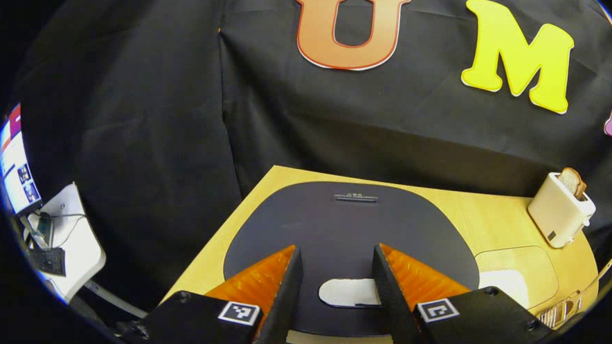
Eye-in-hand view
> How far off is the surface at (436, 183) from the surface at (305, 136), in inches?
15.7in
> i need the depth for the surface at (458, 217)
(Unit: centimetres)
43.1cm
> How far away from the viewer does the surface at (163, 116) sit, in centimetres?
54.1cm
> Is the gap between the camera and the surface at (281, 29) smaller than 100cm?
yes
